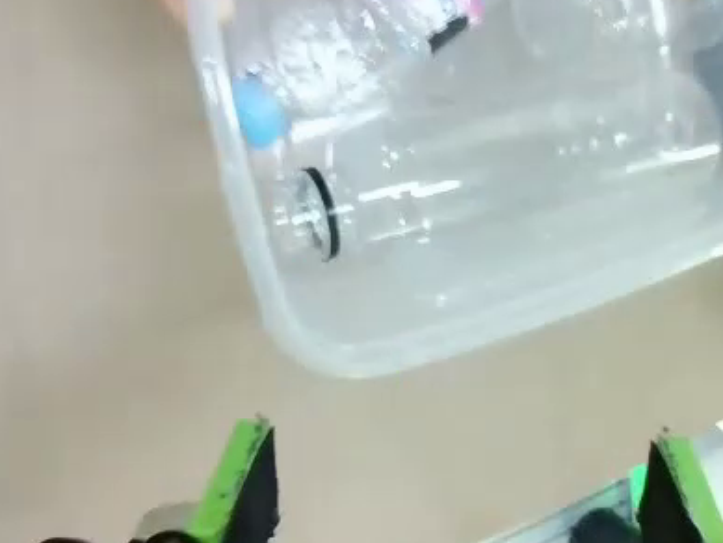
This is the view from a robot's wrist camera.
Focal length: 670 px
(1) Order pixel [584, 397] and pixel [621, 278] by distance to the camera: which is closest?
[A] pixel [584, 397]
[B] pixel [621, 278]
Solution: [B]
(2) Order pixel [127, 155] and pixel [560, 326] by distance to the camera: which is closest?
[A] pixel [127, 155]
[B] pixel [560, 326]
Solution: [A]
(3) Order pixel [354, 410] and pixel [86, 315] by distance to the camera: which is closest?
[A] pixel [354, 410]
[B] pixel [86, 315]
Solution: [B]
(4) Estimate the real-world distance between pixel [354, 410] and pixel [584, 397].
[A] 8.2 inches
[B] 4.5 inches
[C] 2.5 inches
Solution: [A]
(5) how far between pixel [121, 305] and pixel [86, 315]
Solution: 0.9 inches
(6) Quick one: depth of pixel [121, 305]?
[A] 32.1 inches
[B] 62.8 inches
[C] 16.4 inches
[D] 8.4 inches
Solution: [C]
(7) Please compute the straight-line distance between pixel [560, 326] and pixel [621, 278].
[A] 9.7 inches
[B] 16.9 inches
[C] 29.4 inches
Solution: [A]
